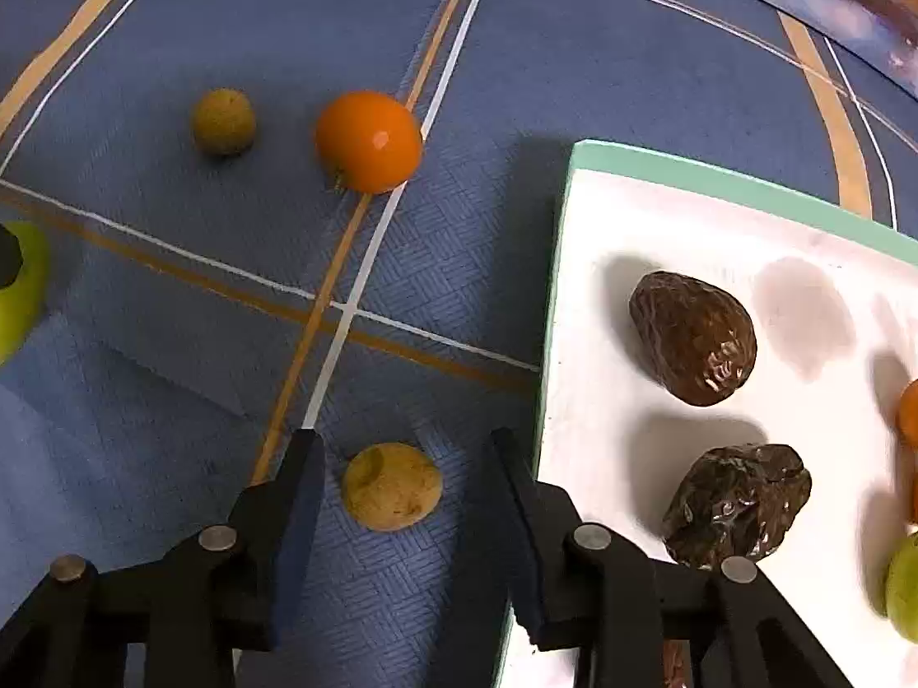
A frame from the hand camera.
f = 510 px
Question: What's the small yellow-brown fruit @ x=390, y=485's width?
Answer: 2.5 centimeters.

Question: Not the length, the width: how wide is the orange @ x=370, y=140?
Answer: 3.2 centimeters.

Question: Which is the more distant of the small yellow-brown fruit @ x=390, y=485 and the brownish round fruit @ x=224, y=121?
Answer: The brownish round fruit.

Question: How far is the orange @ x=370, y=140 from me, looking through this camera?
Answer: 14.9 centimeters.

